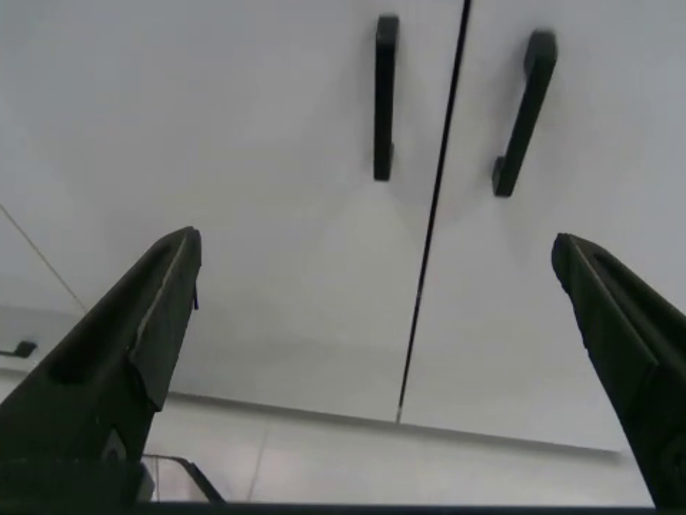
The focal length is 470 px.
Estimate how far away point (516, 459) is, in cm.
71.9
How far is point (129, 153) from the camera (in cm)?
34.9
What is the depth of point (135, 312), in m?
0.09
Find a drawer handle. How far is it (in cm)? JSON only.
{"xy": [542, 42], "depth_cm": 24.4}
